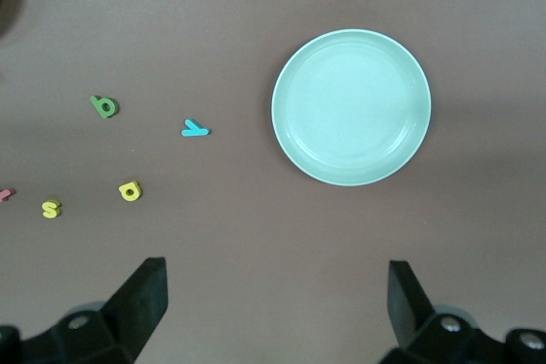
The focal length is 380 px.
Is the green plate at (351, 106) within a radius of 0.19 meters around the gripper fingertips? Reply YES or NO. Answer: NO
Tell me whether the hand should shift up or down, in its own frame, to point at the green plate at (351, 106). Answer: up
